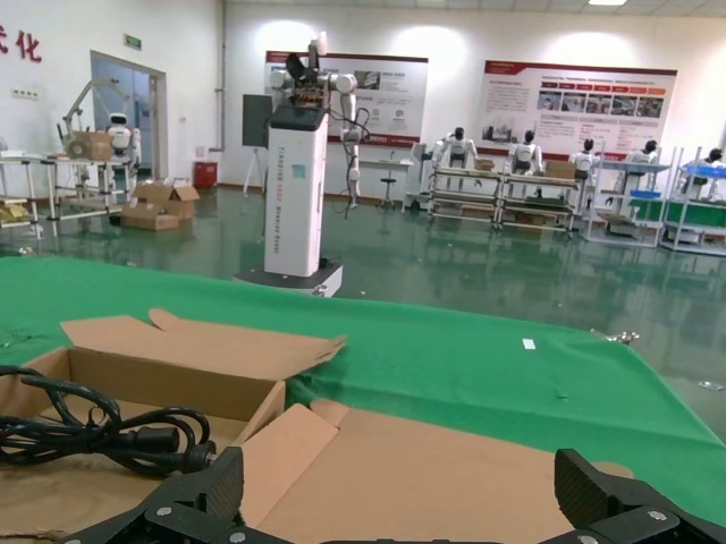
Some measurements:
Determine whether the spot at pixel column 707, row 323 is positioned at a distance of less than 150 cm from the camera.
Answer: No.
